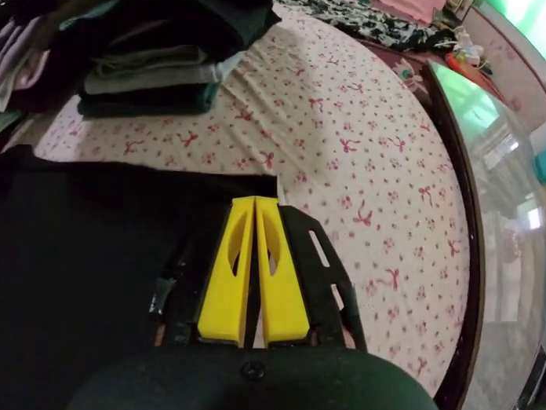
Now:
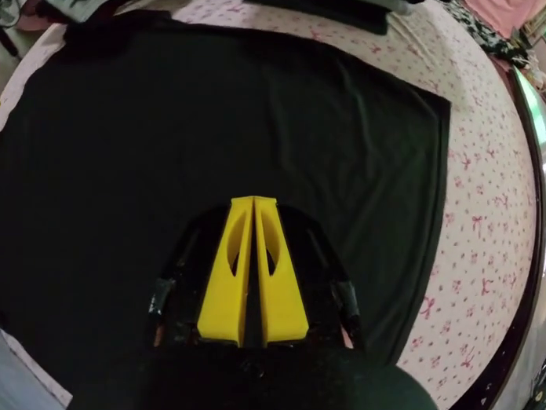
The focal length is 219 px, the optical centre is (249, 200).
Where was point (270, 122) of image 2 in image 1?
[80, 267]
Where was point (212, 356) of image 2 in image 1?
on the gripper
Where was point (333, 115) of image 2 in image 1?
[124, 251]
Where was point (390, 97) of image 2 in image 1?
[187, 208]
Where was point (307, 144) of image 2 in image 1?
[104, 286]
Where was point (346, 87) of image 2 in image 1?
[139, 213]
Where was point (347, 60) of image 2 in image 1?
[141, 179]
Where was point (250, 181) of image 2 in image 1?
[72, 319]
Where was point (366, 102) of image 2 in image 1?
[158, 225]
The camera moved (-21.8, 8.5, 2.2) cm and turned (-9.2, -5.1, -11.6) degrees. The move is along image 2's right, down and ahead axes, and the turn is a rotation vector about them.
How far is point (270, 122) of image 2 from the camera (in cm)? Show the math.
Match in image 1: (80, 267)
Lens distortion: too large to triangulate
Depth by eye ≈ 21.9 cm
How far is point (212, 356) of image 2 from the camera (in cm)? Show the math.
Match in image 1: it moves with the camera, so can't triangulate
Depth by eye ≈ 4.7 cm
